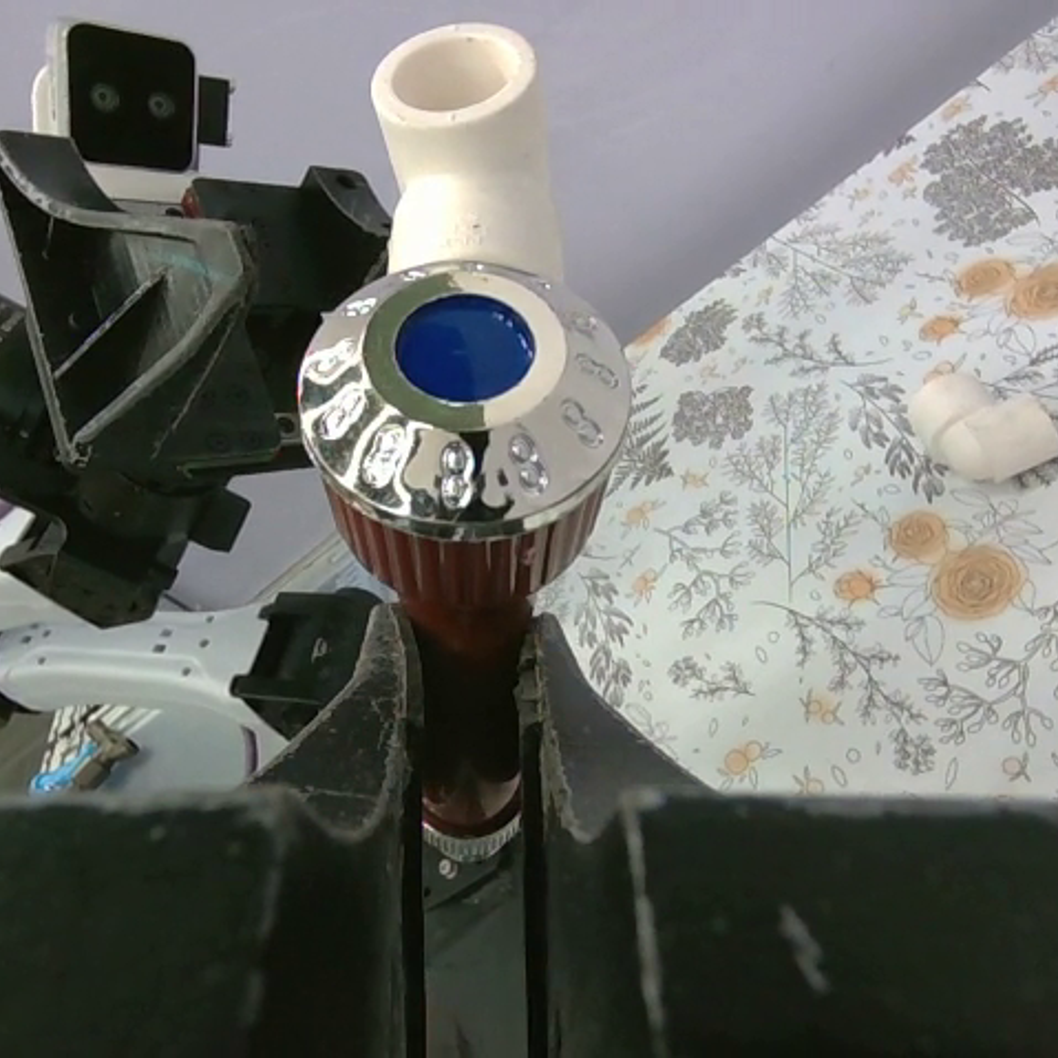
A grasp on the white elbow fitting at (x=984, y=438) requires a jaw opening of about 4.0 centimetres.
